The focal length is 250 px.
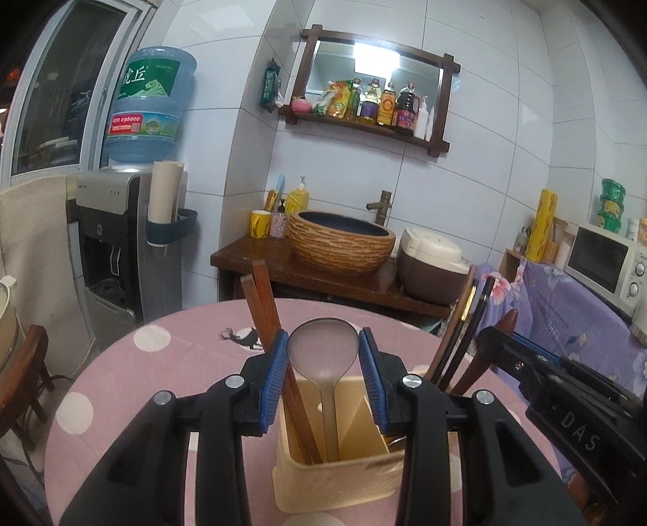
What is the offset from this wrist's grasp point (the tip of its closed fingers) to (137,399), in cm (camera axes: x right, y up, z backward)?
(-24.6, -13.4, -9.5)

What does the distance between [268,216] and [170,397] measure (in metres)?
0.98

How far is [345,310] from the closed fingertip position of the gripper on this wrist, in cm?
46.2

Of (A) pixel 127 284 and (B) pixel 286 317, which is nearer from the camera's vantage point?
(B) pixel 286 317

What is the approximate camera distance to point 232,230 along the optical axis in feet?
2.86

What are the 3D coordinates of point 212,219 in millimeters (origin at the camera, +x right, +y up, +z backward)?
(-378, 177, -765)

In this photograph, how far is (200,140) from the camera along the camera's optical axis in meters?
0.67

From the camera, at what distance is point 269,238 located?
3.292 ft

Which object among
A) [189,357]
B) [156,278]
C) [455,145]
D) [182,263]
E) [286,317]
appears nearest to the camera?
[189,357]

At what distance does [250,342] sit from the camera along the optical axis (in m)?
0.41

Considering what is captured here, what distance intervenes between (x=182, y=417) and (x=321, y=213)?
981 mm

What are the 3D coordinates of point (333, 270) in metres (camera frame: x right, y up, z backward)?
(0.030, 0.003, -0.777)

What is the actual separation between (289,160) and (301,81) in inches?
15.85

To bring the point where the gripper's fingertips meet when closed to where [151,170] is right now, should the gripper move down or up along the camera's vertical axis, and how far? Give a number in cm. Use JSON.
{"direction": "up", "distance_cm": 31.9}

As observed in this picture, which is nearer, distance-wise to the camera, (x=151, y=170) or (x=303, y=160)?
(x=151, y=170)

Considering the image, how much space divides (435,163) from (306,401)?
3.739 ft

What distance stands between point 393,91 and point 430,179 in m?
0.44

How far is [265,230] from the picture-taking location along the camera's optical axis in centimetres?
100.3

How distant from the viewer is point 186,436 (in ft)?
0.20

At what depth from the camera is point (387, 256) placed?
82.7cm

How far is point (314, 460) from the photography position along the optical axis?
0.16 m

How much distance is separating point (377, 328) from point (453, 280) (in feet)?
1.01

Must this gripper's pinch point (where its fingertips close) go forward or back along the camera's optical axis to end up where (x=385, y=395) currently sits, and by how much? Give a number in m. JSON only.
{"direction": "back", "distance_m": 0.057}

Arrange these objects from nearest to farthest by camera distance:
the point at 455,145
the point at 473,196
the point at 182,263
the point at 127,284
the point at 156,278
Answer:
the point at 127,284 < the point at 156,278 < the point at 182,263 < the point at 455,145 < the point at 473,196

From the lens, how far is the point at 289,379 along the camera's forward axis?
14.7 centimetres

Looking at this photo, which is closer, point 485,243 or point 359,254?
point 359,254

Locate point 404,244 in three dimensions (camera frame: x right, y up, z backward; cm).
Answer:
(25.2, 8.4, -74.2)
